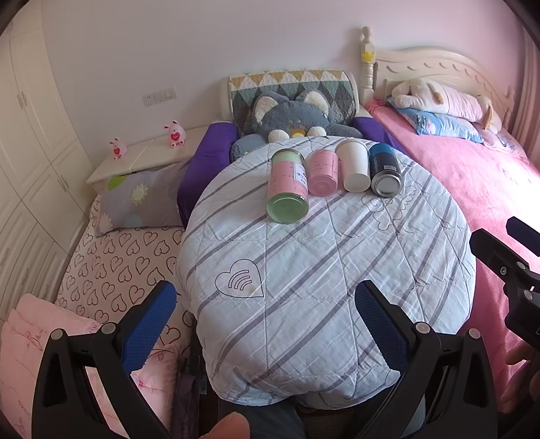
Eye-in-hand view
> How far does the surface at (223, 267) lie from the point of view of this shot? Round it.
Approx. 0.30 m
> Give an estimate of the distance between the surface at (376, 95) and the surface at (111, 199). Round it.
Approx. 1.70 m
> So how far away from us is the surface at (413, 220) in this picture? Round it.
Approx. 0.32 m
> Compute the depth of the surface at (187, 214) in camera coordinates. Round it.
Approx. 0.72 m
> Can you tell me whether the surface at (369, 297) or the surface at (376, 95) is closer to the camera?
The surface at (369, 297)
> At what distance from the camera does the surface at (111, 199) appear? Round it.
Approx. 0.97 m
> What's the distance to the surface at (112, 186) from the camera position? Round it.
Approx. 1.01 m
